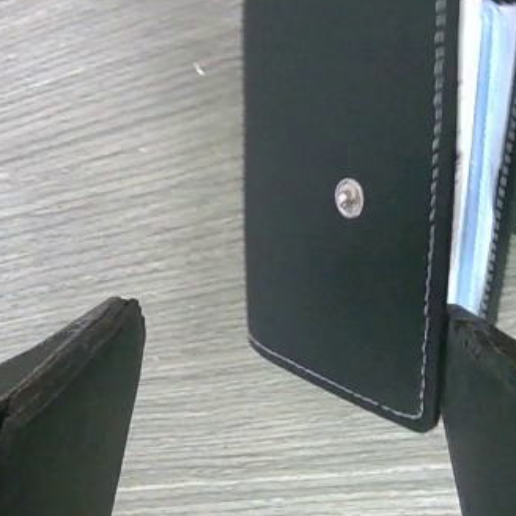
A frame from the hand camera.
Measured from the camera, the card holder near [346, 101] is 156 mm away.
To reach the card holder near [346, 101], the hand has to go right.
